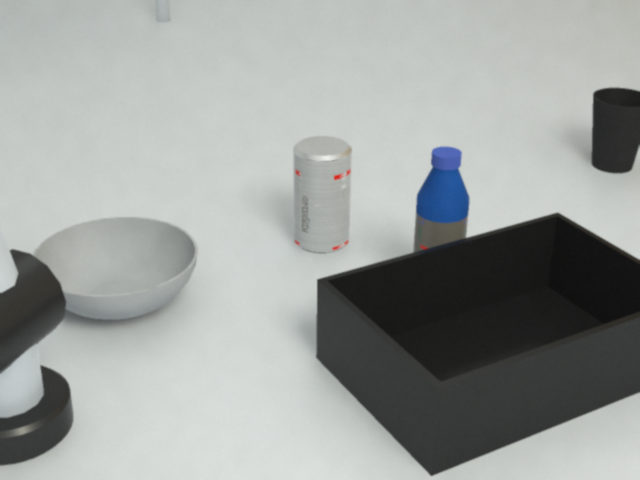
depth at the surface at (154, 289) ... 38 inches
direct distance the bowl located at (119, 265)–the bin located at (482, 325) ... 16 inches
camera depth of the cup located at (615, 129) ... 52 inches
